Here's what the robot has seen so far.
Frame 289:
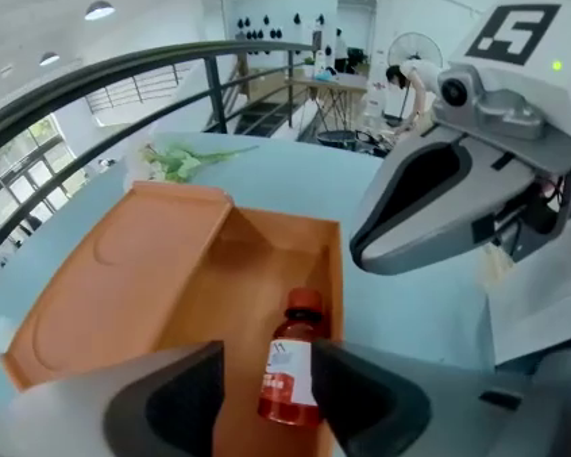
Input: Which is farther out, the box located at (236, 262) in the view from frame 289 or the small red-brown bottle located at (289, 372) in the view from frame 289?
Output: box
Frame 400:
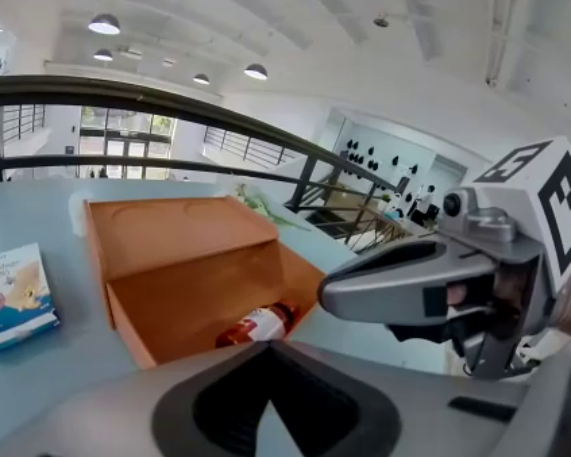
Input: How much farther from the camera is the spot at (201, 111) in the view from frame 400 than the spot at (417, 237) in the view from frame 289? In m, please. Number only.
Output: 0.505
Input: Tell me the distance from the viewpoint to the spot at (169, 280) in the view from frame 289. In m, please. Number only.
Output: 0.141
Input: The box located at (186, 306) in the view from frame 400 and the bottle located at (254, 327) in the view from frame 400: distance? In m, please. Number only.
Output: 0.091
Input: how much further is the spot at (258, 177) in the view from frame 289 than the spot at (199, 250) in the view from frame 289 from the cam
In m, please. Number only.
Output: 0.211
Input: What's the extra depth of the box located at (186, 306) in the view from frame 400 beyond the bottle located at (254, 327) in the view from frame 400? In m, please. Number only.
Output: 0.035
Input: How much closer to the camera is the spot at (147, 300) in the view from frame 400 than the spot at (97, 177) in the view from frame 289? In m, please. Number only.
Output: 0.194
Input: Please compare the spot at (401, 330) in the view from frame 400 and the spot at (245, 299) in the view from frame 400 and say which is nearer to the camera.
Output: spot at (401, 330) in the view from frame 400
